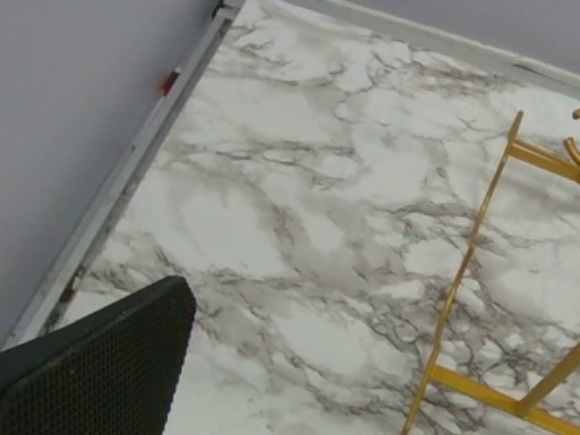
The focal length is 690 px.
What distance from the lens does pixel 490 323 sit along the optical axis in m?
0.569

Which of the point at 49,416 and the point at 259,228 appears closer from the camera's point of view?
the point at 49,416

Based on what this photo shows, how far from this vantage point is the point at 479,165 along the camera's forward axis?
0.656 m

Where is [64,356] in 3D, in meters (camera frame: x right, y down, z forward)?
(-0.031, 0.019, 0.103)

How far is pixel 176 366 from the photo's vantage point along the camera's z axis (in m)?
0.145

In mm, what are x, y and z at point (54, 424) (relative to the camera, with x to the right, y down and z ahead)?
(-31, 28, 100)

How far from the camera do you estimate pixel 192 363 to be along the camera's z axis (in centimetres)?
54.5

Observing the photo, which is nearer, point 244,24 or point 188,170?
point 188,170

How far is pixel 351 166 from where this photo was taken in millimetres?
646

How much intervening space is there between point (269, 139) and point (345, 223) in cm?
11.2

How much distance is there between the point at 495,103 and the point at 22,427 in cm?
67.2

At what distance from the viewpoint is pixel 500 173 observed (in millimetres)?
642

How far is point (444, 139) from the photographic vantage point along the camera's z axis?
0.669 m

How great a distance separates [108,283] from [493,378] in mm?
319

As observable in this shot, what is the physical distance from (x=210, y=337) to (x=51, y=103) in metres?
0.211

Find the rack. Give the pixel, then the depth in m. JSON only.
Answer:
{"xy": [474, 388], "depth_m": 0.492}

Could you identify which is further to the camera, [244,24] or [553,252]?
[244,24]

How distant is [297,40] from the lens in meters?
0.726
